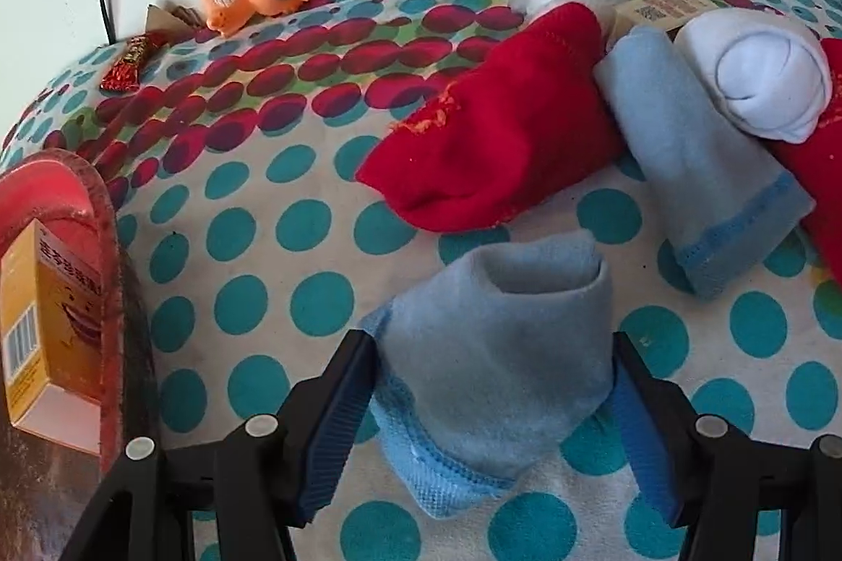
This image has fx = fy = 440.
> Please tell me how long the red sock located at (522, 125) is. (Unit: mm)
I'd say 80 mm.
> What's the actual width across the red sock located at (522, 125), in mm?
Just about 48 mm.
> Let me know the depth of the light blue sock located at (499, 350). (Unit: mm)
Close to 96 mm.
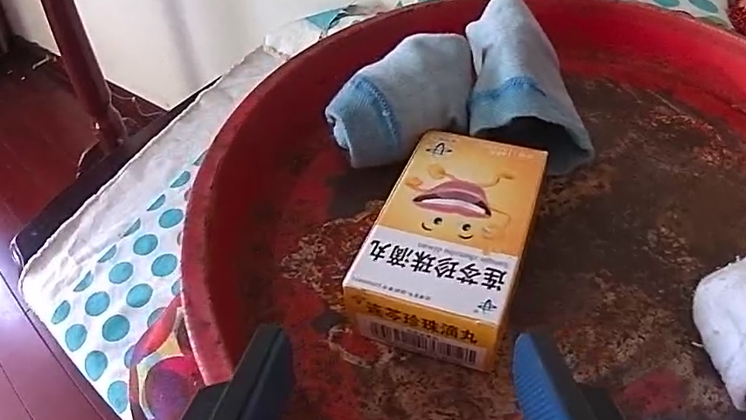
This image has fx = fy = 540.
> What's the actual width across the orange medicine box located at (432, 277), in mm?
Just about 50 mm.
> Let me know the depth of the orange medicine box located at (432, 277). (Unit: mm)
Close to 166 mm.
